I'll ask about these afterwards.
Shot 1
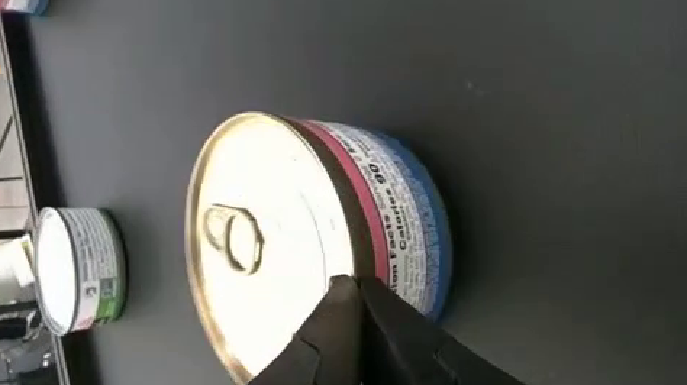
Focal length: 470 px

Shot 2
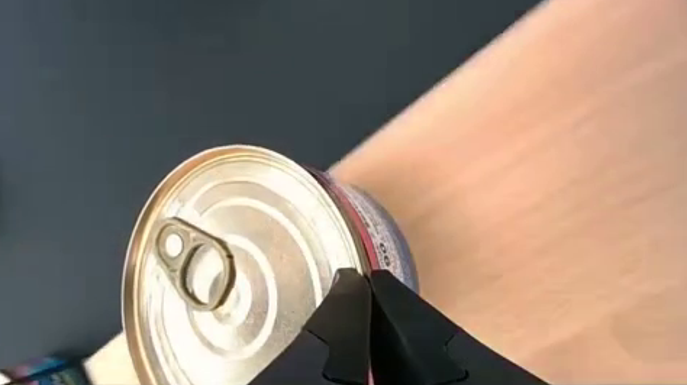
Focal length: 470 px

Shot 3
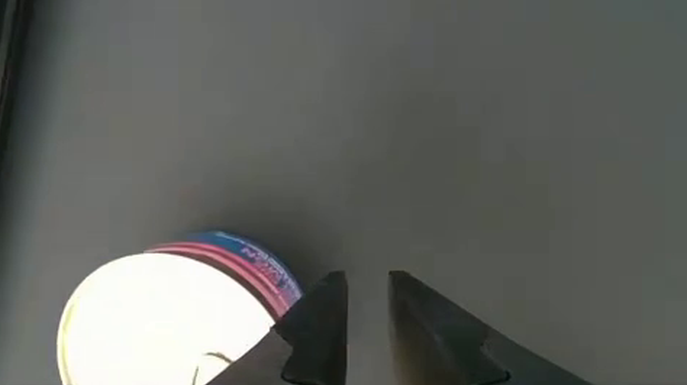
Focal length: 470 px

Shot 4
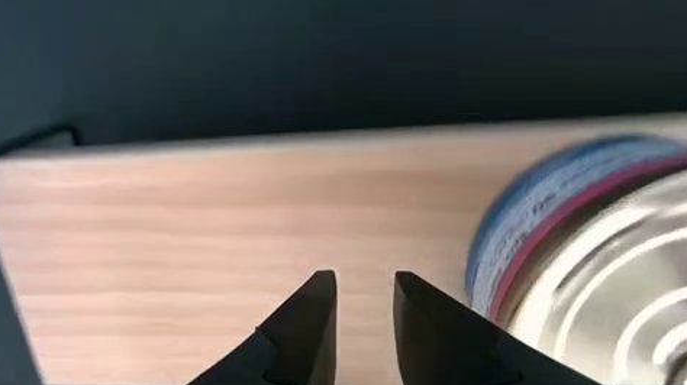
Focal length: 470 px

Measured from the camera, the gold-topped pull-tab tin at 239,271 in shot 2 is 124 mm away.
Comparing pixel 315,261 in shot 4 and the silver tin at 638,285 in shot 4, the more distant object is pixel 315,261 in shot 4.
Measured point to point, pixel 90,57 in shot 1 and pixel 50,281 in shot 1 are 161 mm apart.
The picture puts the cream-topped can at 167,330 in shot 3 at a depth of 149 mm.
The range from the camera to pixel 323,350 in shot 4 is 73 mm.
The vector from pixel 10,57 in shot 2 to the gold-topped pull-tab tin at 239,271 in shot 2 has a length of 332 mm.
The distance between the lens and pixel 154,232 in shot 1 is 272 mm.
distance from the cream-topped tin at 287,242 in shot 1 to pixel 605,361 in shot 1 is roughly 83 mm
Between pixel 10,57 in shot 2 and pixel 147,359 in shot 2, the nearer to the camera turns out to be pixel 147,359 in shot 2.
